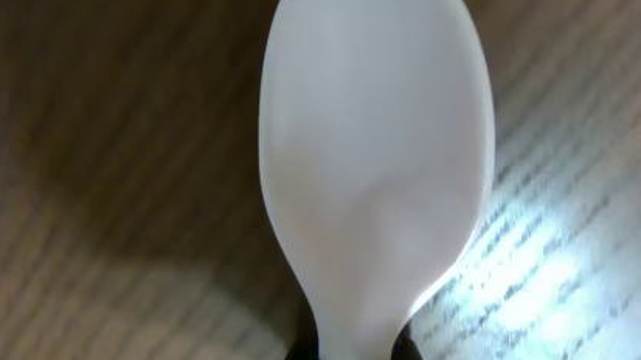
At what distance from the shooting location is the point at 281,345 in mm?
93

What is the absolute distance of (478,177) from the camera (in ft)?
0.244

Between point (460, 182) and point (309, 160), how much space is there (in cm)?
2.3

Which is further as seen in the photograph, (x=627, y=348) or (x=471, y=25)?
(x=627, y=348)

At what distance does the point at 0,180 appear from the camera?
0.083 metres

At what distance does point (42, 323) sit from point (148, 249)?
0.028 meters

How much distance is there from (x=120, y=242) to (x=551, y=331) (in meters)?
0.077

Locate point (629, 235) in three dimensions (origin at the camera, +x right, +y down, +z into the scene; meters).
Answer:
(0.050, 0.009, 0.078)

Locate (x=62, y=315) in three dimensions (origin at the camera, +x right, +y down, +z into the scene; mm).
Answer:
(-47, 25, 94)

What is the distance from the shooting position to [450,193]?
76 millimetres

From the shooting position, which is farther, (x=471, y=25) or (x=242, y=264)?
(x=242, y=264)

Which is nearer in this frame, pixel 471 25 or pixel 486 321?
pixel 471 25

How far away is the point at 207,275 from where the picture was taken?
0.287ft

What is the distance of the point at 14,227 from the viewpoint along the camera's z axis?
8.6 centimetres

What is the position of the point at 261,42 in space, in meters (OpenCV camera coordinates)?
(-0.008, -0.019, 0.070)

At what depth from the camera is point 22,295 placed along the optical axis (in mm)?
93

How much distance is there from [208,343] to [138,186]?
33 millimetres

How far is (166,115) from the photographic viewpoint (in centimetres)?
7.6

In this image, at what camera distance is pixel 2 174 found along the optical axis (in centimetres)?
8.2
